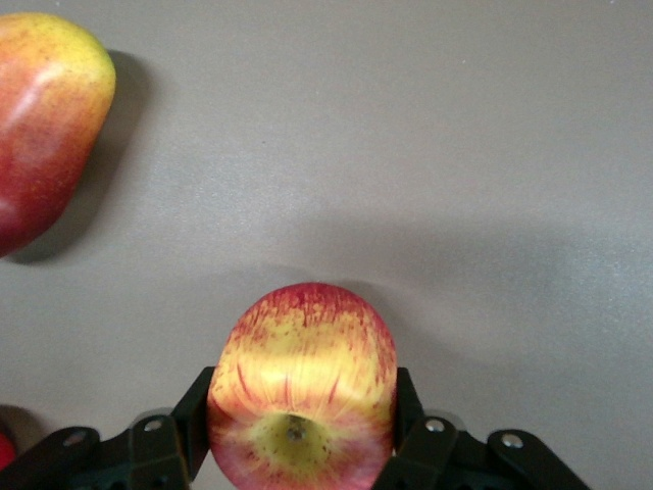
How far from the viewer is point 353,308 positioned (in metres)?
0.132

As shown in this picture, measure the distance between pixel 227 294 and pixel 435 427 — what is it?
0.121m

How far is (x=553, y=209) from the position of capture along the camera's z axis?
185 millimetres

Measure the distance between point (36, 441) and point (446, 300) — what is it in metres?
0.227

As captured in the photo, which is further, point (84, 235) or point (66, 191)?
point (84, 235)

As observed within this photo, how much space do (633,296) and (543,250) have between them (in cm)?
4.7

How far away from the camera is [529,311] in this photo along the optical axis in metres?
0.188

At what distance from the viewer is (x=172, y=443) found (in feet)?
0.332

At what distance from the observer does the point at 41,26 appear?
0.156 m

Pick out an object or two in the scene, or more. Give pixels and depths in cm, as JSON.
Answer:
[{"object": "mango", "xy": [46, 121], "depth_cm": 15.5}, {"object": "apple", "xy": [301, 392], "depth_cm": 11.2}]

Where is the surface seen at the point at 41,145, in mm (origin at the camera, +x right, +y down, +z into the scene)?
(-115, -41, 156)

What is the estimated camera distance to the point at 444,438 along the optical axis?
10.7cm

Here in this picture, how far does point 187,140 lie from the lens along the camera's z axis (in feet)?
0.635

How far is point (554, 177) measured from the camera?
0.603 feet

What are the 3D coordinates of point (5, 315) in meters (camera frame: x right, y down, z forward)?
(-0.171, 0.035, 0.207)

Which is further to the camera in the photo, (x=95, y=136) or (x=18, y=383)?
(x=18, y=383)

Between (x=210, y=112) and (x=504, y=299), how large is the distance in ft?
0.552
